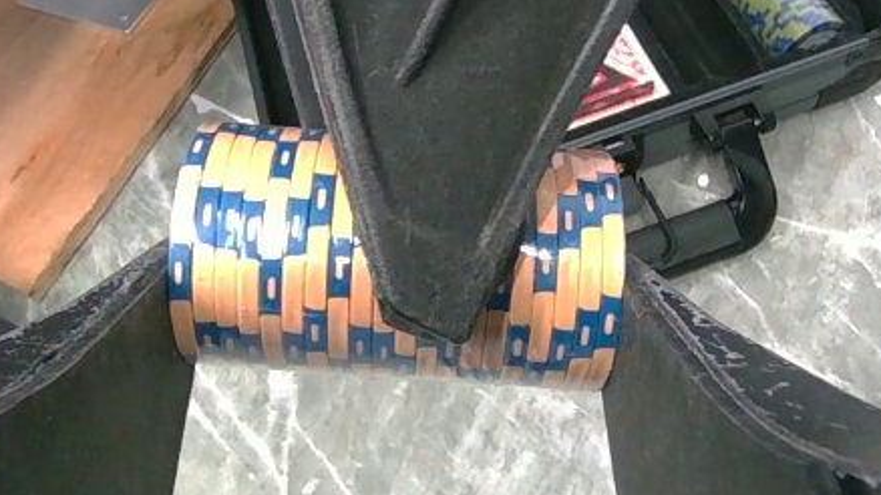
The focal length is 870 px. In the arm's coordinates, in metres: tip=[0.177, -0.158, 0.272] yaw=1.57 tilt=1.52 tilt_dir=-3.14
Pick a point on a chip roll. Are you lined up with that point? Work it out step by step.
Chip roll: at (256, 262)
Where the gripper would land if it went straight down: (406, 266)
Error right in the image ≈ -0.016 m
Error up in the image ≈ -0.011 m
Image right, in the arm's axes = (cos(yaw), sin(yaw)) = (cos(1.57), sin(1.57)) = (0.001, 1.000)
Image up, in the arm's axes = (-sin(yaw), cos(yaw)) = (-1.000, 0.001)
Move = error right × image right + error up × image up = -0.016 × (0.001, 1.000) + (-0.011) × (-1.000, 0.001) = (0.011, -0.016) m
New position = tip + move = (0.177, -0.158) + (0.011, -0.016) = (0.188, -0.174) m
Distance to move = √(0.011² + (-0.016)²) = 0.019 m
Lined up (within 0.02 m)? 0.019 < 0.02, so yes
